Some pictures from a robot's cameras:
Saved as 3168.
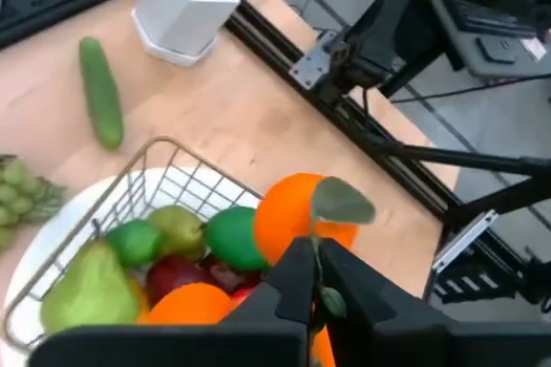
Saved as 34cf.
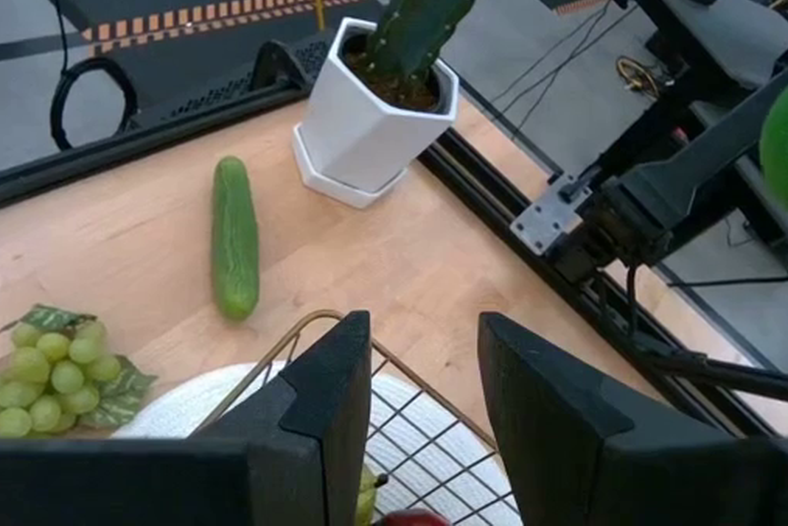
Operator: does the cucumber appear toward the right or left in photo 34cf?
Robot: left
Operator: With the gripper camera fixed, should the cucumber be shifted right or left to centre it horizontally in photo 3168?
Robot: right
